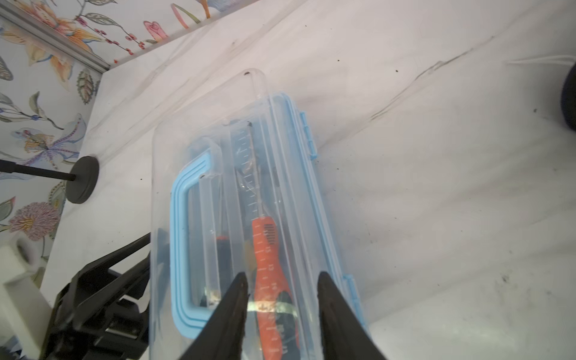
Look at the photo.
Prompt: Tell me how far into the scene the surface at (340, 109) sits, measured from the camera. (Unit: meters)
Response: around 0.266 meters

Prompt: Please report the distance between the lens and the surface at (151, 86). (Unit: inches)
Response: around 18.1 inches

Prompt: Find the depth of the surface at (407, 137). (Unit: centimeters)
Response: around 22.9 centimeters

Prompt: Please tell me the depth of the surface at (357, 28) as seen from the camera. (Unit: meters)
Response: around 0.280 meters

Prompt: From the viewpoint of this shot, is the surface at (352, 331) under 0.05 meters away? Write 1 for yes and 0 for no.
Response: 0

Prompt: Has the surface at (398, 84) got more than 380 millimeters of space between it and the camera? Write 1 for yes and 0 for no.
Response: 0

